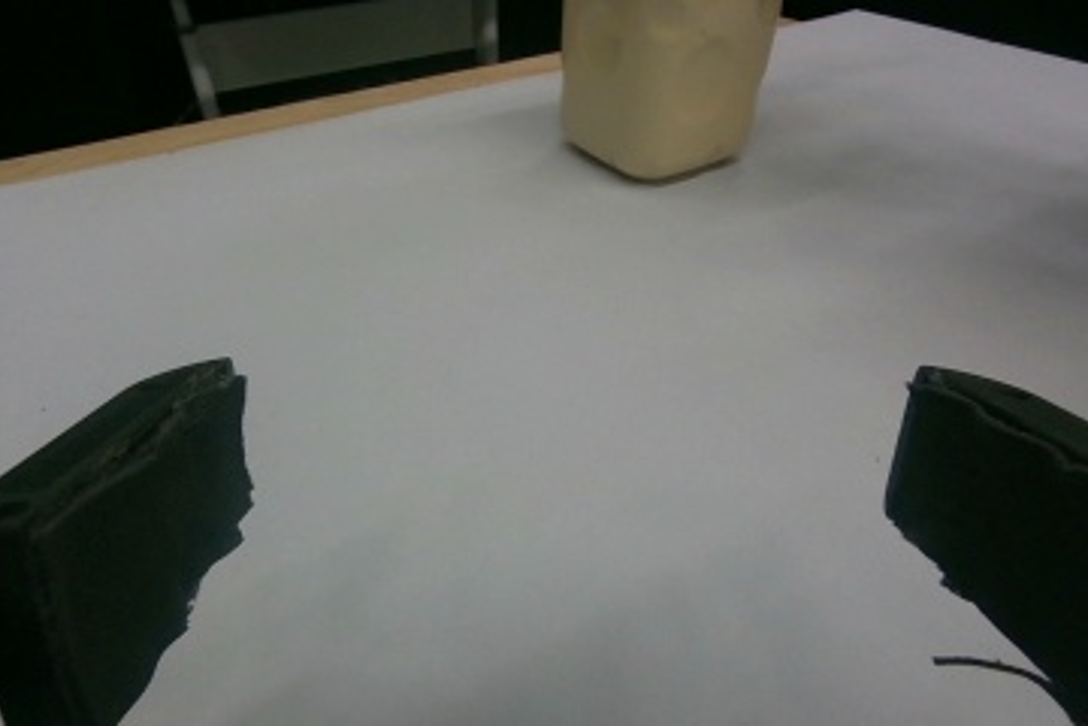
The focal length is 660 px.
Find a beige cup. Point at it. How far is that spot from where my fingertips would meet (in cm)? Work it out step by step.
Where the fingertips would meet: at (560, 407), depth ≈ 11.4 cm
Beige cup: at (663, 55), depth ≈ 28.8 cm
Forward = object depth − fingertip depth = 28.8 − 11.4 = 17.4 cm
Right of the fingertips ≈ 6.0 cm
Down from the fingertips ≈ -14.3 cm
Straight-line distance = √(forward² + right² + down²) = √(17.4² + 6.0² + (-14.3)²) = 23.3 cm
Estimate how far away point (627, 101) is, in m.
0.310
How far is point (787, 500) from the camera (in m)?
0.185
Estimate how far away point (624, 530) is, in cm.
17.8
